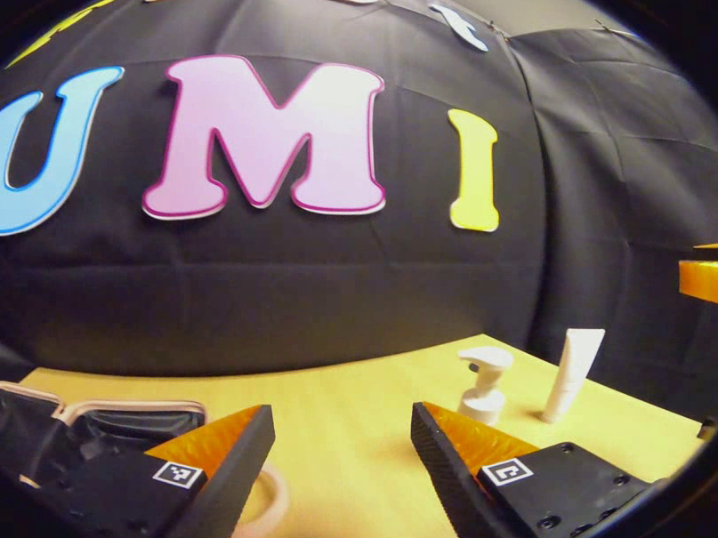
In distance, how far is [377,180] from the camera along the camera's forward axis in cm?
43.0

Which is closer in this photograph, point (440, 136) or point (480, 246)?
point (440, 136)

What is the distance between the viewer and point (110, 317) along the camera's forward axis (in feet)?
1.04

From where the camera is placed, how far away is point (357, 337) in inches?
20.05

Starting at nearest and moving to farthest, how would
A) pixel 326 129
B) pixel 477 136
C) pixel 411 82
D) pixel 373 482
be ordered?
pixel 373 482 < pixel 326 129 < pixel 411 82 < pixel 477 136

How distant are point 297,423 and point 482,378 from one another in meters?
0.28

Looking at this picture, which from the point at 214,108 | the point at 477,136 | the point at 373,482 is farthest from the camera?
the point at 477,136

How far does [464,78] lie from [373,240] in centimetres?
52.4

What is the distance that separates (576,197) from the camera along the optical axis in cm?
62.0

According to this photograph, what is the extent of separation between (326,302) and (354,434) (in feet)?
0.78

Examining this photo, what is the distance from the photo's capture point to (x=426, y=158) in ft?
1.53

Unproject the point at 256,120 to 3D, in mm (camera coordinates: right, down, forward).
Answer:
(-139, -241, 333)

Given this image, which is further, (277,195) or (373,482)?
(277,195)

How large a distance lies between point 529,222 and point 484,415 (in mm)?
595

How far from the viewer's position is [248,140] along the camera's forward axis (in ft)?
1.10

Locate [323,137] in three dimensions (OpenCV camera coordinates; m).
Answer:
(-0.049, -0.222, 0.379)

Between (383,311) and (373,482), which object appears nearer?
(373,482)

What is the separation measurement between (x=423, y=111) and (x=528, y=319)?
667 millimetres

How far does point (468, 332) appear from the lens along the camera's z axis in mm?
629

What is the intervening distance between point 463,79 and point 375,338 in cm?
69.5

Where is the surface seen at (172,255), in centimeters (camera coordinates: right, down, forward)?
(-25.6, -2.3, 33.1)

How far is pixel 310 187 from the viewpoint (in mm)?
386

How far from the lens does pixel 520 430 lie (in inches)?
12.01
